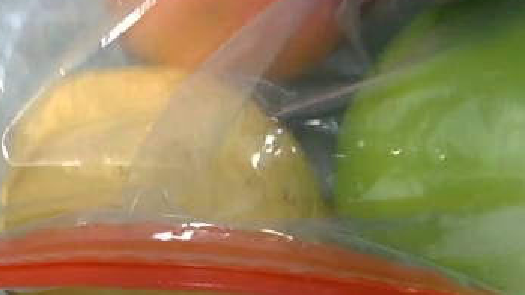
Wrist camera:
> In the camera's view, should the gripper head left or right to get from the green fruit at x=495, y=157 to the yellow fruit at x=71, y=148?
left
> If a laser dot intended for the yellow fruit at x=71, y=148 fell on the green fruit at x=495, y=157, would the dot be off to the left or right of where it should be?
right
